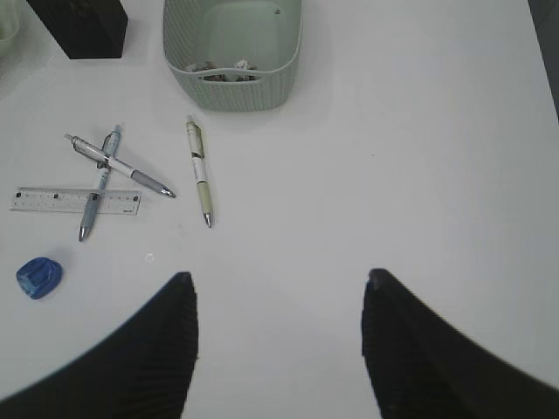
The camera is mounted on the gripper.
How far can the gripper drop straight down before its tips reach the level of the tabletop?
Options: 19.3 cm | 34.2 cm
34.2 cm
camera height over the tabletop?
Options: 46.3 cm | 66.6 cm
46.3 cm
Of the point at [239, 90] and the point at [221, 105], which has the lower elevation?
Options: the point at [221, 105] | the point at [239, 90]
the point at [221, 105]
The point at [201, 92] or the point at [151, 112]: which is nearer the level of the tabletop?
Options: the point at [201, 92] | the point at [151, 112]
the point at [151, 112]
